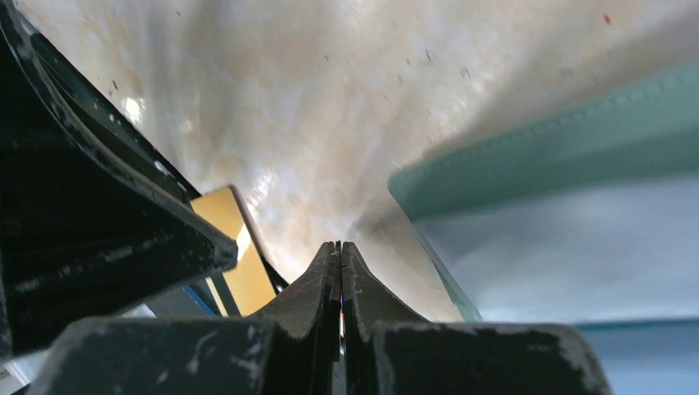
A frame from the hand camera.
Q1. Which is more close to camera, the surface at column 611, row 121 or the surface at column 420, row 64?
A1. Pretty sure it's the surface at column 611, row 121.

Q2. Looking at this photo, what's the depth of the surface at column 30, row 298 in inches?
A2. About 4.0 in from the camera.

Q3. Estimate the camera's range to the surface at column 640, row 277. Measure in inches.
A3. Around 4.0 in.

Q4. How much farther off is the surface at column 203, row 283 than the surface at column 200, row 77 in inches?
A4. About 2.0 in.

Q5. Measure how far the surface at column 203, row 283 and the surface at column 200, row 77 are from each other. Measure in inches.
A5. It's about 4.9 in.

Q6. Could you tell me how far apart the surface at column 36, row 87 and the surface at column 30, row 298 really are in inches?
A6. It's about 2.4 in.

